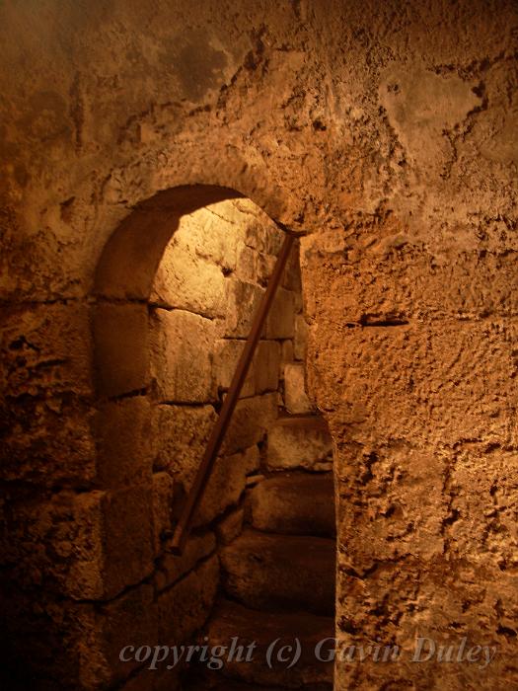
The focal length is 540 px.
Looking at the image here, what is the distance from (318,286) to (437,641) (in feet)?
3.21

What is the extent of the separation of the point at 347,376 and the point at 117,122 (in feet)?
3.75

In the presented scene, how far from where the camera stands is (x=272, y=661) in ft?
8.28

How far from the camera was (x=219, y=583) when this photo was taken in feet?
9.74

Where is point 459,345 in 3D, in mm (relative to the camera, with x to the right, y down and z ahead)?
(508, 1, 1366)

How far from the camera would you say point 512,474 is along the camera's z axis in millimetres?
1327

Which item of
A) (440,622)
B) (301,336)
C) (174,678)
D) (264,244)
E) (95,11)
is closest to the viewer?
(440,622)

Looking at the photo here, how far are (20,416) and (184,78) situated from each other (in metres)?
1.30

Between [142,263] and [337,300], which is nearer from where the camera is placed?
[337,300]

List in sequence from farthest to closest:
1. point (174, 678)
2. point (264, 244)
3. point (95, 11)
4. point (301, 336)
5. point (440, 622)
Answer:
1. point (301, 336)
2. point (264, 244)
3. point (174, 678)
4. point (95, 11)
5. point (440, 622)

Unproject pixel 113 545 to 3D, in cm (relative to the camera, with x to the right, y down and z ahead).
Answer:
(-53, 73, 197)

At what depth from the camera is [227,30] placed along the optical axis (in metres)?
1.63

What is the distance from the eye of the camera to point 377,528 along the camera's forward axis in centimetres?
145

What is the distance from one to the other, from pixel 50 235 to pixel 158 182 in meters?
0.46

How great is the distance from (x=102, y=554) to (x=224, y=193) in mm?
1341

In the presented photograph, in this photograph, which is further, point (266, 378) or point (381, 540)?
point (266, 378)

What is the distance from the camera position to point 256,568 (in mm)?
2910

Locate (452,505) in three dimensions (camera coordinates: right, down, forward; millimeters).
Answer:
(495, 410, 1378)

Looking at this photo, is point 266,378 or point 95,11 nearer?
point 95,11

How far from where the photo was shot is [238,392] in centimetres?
227

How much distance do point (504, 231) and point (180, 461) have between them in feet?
5.82

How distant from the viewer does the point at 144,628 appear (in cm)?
215

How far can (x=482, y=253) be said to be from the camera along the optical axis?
1.35 metres
